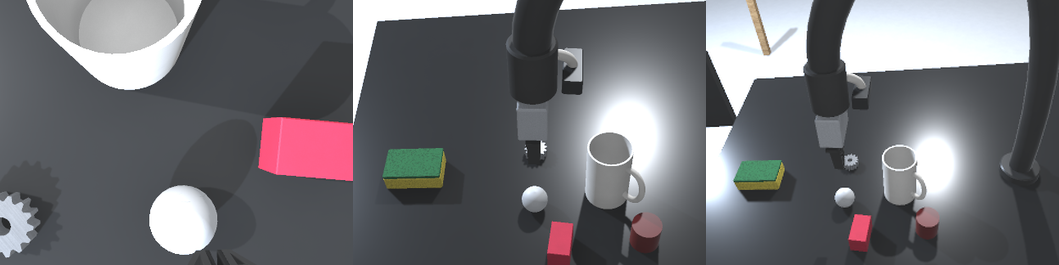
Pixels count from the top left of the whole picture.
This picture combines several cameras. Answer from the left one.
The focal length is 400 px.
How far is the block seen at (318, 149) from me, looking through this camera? around 23.8 centimetres
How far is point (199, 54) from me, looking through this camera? around 27.2 centimetres
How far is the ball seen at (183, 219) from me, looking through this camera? around 23.0 centimetres
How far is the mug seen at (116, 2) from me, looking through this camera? around 26.3 centimetres
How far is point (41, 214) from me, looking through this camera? around 26.5 centimetres
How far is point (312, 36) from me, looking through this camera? around 27.7 centimetres
